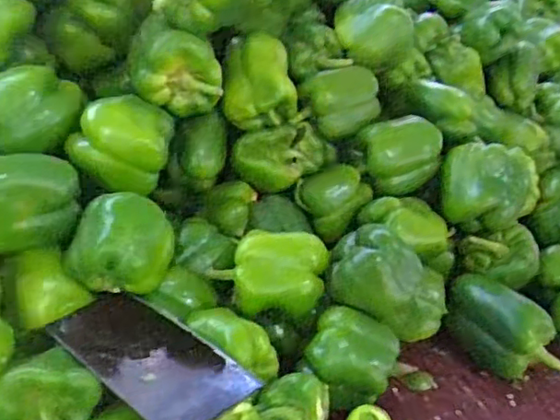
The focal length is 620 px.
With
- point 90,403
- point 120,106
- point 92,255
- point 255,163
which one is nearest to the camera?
point 90,403

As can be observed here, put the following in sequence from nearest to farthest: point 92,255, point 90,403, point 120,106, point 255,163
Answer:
1. point 90,403
2. point 92,255
3. point 120,106
4. point 255,163

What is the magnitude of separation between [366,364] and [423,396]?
0.385 ft

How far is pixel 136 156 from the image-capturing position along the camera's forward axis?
0.631 m

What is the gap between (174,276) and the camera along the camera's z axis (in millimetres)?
643

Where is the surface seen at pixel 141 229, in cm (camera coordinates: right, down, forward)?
(-12.8, 1.8, 58.5)

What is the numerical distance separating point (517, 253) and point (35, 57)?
61.4 cm

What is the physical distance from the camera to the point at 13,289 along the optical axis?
0.591 metres

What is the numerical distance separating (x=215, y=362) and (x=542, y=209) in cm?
55.1

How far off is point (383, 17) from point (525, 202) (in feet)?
0.970

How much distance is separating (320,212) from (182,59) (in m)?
0.227

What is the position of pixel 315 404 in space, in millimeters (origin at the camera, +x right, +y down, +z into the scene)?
(31, 169, 538)

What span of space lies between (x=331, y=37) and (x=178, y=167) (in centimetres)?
24.4

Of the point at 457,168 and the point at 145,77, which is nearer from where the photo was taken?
the point at 145,77

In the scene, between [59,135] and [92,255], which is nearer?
[92,255]

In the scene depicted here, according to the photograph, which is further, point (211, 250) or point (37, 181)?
point (211, 250)

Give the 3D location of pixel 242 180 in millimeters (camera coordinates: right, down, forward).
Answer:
(-43, -34, 724)

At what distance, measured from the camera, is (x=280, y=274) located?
61.2 cm

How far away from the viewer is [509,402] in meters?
0.647

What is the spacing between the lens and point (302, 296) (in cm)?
61.2

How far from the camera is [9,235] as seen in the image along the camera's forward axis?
0.584 m

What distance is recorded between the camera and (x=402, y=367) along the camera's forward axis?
683 mm

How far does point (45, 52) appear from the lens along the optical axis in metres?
0.734
